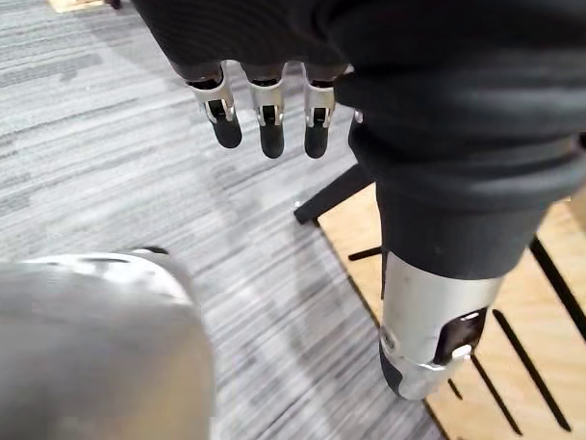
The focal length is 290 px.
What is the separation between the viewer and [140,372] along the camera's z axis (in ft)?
0.456

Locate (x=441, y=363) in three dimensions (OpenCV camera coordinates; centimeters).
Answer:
(4.3, 4.1, 8.2)

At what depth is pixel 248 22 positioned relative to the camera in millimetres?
72

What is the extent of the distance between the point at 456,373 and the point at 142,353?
34.1 cm

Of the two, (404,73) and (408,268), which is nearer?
(404,73)

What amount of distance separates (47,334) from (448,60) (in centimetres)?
19.8

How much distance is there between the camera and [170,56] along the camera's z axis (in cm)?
9.3

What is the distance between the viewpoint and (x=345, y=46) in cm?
5.7

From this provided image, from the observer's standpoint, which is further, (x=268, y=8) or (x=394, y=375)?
(x=394, y=375)

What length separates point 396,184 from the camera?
0.060 metres

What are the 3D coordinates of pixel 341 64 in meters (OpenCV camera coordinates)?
(0.015, -0.049, 0.092)

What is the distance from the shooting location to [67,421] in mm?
116

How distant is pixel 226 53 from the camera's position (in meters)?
0.085

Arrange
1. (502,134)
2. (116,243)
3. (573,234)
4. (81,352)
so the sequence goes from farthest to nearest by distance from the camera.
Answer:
1. (116,243)
2. (573,234)
3. (81,352)
4. (502,134)

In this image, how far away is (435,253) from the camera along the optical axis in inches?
2.56

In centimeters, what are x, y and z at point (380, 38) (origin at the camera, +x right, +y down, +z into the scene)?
(1.5, -3.1, 4.9)

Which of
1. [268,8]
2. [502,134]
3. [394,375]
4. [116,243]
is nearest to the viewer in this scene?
[502,134]

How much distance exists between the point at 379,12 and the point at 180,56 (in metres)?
0.067

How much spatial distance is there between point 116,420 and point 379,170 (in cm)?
12.8

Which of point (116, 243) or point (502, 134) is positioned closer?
point (502, 134)

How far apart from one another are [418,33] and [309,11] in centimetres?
2.6

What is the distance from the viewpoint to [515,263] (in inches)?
2.64

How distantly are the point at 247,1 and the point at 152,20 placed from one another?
3.0 centimetres
